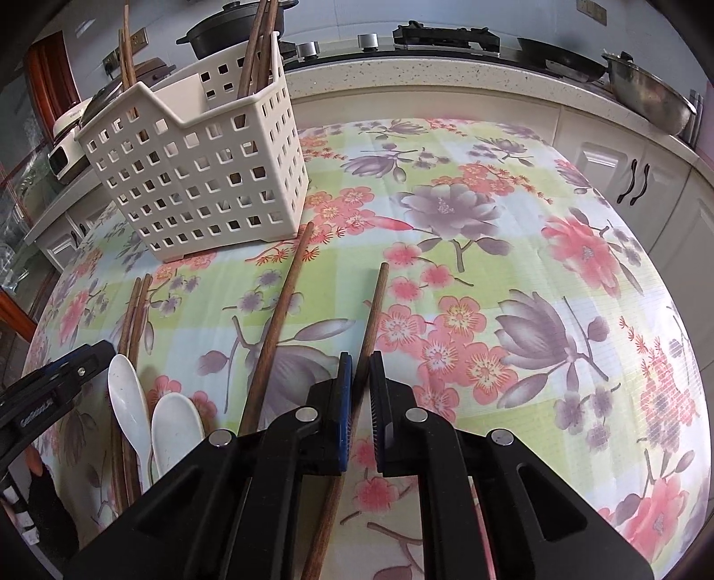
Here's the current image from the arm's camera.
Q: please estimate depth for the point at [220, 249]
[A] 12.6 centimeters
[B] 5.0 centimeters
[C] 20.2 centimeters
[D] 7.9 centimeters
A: C
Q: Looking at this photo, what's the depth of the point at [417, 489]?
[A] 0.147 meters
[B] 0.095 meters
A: B
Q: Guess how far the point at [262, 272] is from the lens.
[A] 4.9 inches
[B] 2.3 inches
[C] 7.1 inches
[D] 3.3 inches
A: C
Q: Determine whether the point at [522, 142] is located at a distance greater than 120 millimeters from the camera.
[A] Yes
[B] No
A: A
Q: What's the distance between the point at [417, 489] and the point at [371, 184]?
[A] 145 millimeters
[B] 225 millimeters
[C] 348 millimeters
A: B
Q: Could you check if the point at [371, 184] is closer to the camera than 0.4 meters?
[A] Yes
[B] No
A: A
